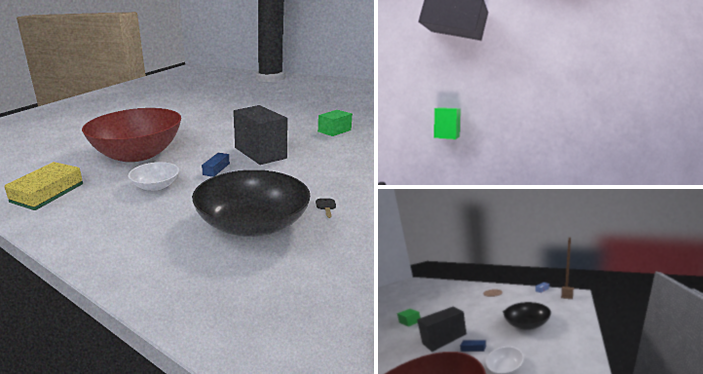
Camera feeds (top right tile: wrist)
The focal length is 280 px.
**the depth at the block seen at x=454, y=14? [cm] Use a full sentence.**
Relative to the camera, the block seen at x=454, y=14 sits at a depth of 40.9 cm.

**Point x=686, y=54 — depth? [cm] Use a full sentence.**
Measured from the camera, point x=686, y=54 is 51.6 cm away.

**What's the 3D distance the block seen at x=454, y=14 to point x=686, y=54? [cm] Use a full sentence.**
Between the block seen at x=454, y=14 and point x=686, y=54, the distance is 44.0 cm.

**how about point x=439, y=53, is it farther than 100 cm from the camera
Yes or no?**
no

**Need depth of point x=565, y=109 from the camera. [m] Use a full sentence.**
From the viewpoint of this photo, point x=565, y=109 is 0.495 m away.

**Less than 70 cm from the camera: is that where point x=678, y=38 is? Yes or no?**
yes

